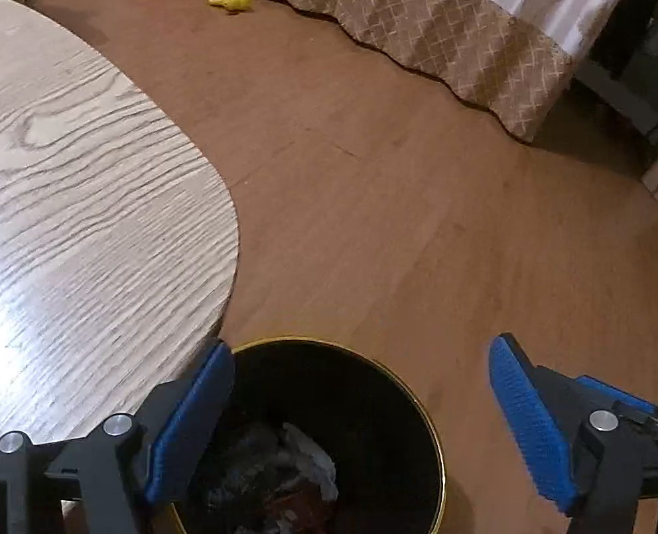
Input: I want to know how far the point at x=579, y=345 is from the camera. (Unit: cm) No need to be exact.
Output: About 85 centimetres
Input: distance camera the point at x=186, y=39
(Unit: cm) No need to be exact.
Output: About 111 centimetres
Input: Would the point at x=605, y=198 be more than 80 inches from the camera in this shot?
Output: No
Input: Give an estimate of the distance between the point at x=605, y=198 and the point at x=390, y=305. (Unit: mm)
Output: About 1292 millimetres
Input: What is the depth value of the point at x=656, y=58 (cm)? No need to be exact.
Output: About 156 centimetres
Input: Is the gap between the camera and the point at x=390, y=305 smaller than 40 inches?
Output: Yes
